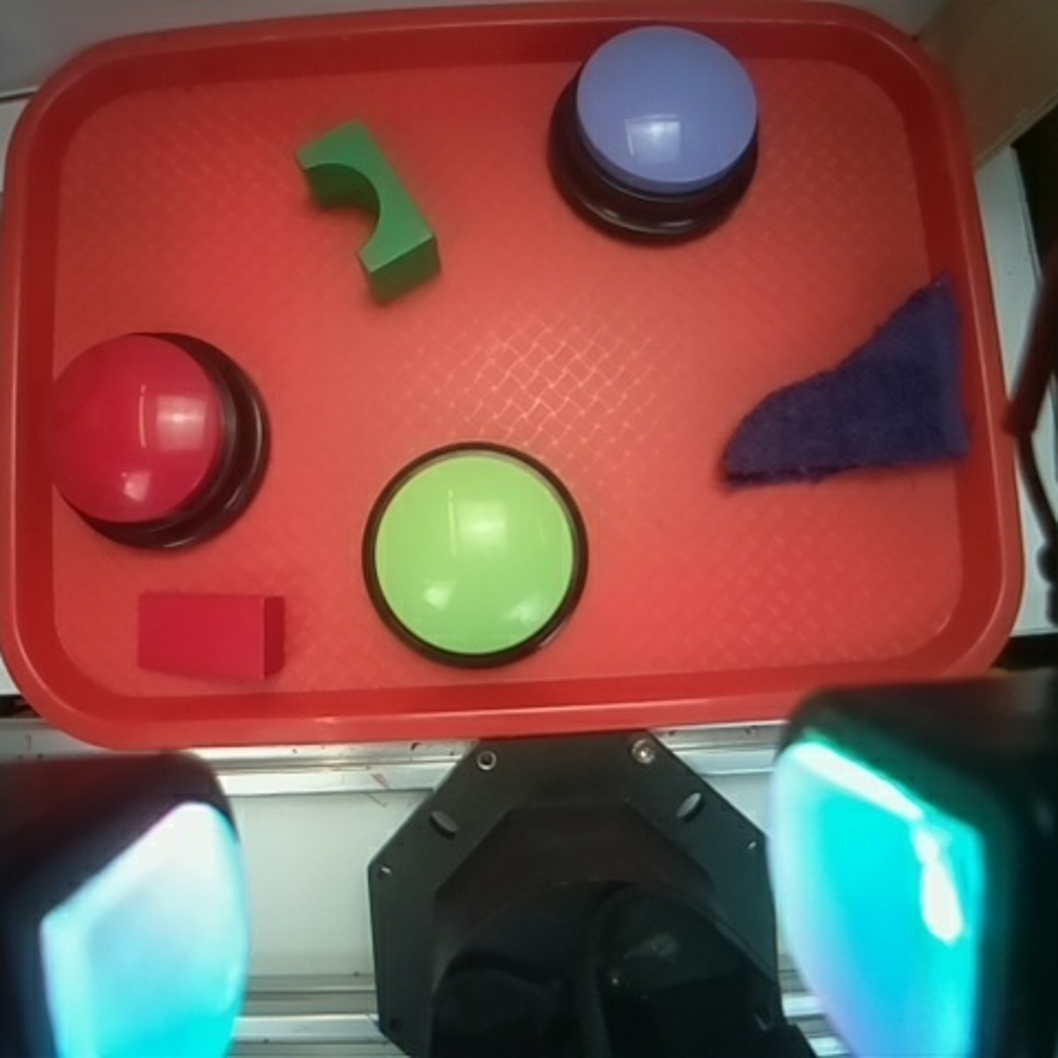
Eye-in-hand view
(1) What gripper opening do I need for the green button at (474, 549), in mm?
Solution: 81 mm
(2) Please report the distance between the lens and the green button at (474, 549). I need it in mm.
Solution: 263 mm
(3) Report the depth value at the lavender button at (662, 124). I need it in mm.
Solution: 272 mm
(4) Length of the straight line joining the red tray at (38, 662) and the red button at (146, 433), in mm?
Solution: 108 mm
